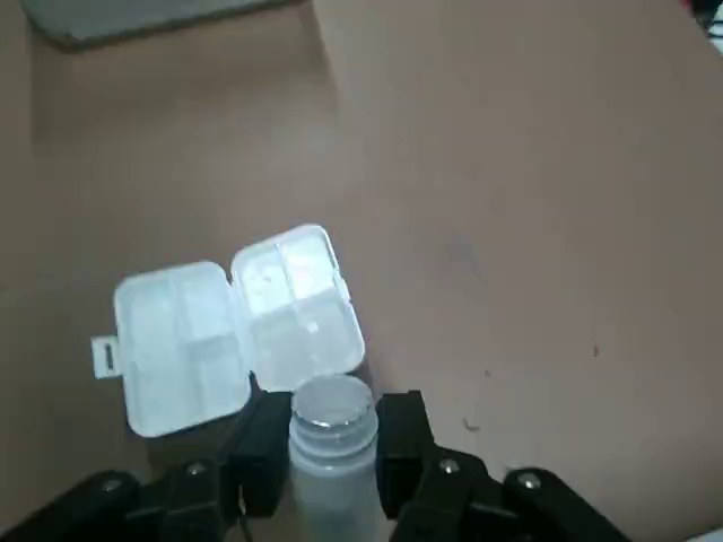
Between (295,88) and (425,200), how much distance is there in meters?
0.162

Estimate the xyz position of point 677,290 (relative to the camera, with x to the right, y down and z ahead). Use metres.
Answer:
(0.228, 0.011, 0.316)

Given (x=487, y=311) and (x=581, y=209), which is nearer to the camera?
(x=487, y=311)

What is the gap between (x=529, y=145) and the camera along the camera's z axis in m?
0.365

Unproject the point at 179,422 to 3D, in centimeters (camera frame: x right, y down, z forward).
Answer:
(-11.6, 9.2, 27.1)

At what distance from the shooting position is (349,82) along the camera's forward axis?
1.295 feet

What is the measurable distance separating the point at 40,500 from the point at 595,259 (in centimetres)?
41.3

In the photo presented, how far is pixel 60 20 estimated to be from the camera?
38.6cm

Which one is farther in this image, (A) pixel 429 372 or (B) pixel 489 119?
(B) pixel 489 119

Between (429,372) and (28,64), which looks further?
(28,64)

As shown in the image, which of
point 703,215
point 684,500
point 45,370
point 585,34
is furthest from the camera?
point 585,34

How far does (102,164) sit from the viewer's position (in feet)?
1.209

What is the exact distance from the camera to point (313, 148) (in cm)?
37.0

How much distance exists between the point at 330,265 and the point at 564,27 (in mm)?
332

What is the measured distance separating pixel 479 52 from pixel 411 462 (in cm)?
40.1

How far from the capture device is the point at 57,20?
15.17 inches

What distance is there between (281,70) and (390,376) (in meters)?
0.294

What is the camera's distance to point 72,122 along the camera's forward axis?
1.265ft

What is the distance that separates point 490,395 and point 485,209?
143 mm

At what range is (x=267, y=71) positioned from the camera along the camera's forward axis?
40.2 centimetres

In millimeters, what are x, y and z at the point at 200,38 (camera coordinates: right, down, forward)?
(-159, -230, 420)

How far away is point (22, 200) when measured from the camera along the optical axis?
35.7cm

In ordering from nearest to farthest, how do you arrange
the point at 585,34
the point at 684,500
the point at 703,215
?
1. the point at 684,500
2. the point at 703,215
3. the point at 585,34
